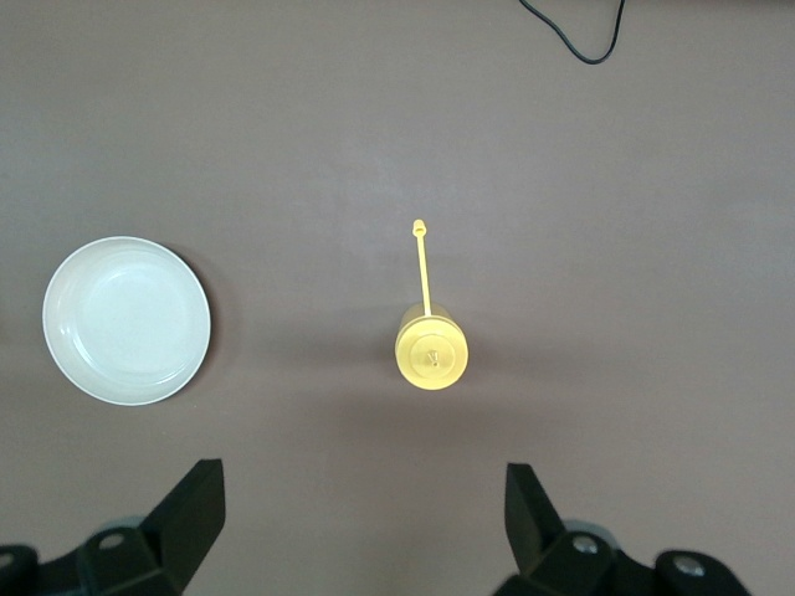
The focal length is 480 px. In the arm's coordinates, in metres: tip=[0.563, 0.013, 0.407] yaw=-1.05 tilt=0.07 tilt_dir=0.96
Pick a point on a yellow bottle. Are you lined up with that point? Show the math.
Yellow bottle: pixel (431, 353)
Spot straight below the gripper: (393, 355)
Offset right in the image: about 0.032 m
Offset up in the image: about 0.002 m
Image right, in the arm's axes = (cos(yaw), sin(yaw)) = (cos(-1.05), sin(-1.05)) = (0.498, -0.867)
Image up, in the arm's axes = (-sin(yaw), cos(yaw)) = (0.867, 0.498)
Move = offset right * image right + offset up * image up = 0.032 * (0.498, -0.867) + 0.002 * (0.867, 0.498) = (0.018, -0.027) m
Goal = tip + move = (0.563, 0.013) + (0.018, -0.027) = (0.581, -0.014) m
Length of the move = sqrt(0.018^2 + (-0.027)^2) = 0.032 m
Lined up (within 0.02 m)? 0.032 >= 0.02, so no
